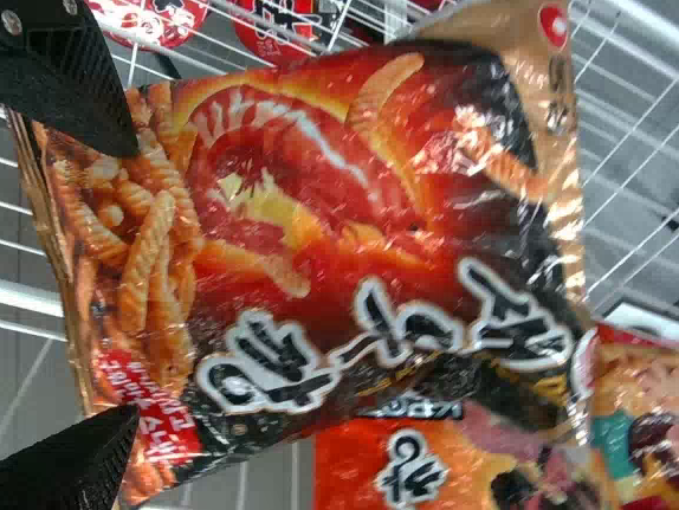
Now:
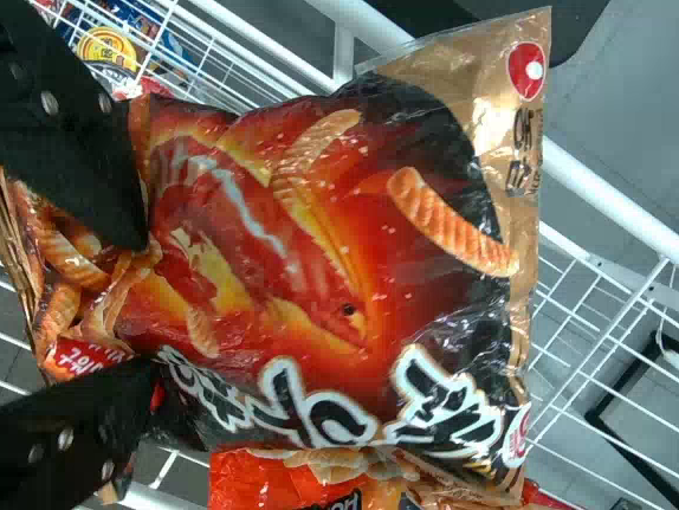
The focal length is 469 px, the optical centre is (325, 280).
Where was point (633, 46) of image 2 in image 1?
out of view
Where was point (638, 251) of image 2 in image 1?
out of view
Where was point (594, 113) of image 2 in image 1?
out of view
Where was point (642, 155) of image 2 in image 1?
out of view
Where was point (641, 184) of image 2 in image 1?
out of view
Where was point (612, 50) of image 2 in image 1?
out of view
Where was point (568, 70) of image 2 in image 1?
out of view
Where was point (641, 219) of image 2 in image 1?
out of view
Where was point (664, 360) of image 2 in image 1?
out of view
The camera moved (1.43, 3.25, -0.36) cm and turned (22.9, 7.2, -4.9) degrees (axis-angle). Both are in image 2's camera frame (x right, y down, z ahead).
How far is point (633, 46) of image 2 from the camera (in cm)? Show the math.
In image 1: out of view, so can't triangulate
Depth by eye ≈ 100.9 cm
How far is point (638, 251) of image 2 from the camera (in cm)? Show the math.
In image 1: out of view, so can't triangulate
Depth by eye ≈ 116.1 cm
